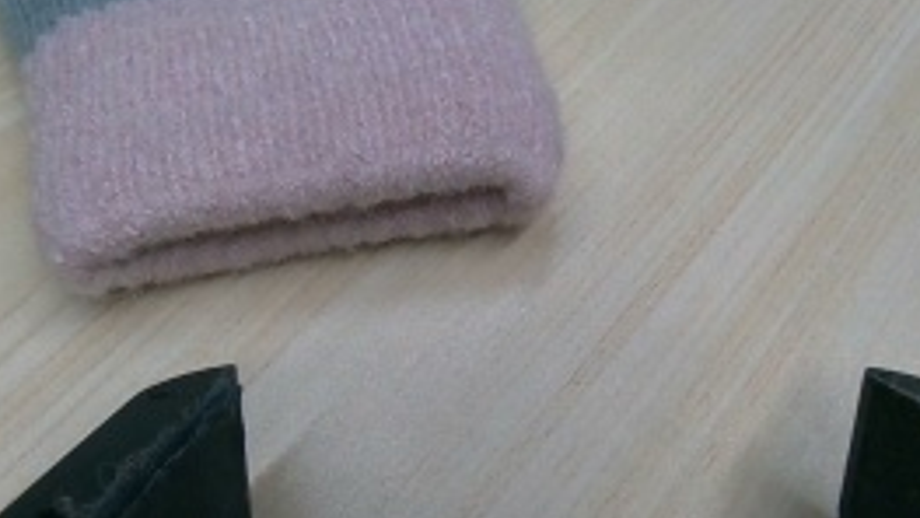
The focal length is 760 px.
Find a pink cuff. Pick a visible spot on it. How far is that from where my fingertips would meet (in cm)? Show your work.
Where the fingertips would meet: at (544, 414), depth ≈ 11.4 cm
Pink cuff: at (281, 120), depth ≈ 11.3 cm
Forward = object depth - fingertip depth = 11.3 - 11.4 = -0.1 cm
Right of the fingertips ≈ -3.9 cm
Down from the fingertips ≈ -4.4 cm
Straight-line distance = sqrt(forward^2 + right^2 + down^2) = sqrt((-0.1)^2 + (-3.9)^2 + (-4.4)^2) = 5.9 cm
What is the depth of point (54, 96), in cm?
11.7
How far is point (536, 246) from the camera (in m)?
0.125
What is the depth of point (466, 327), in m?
0.118
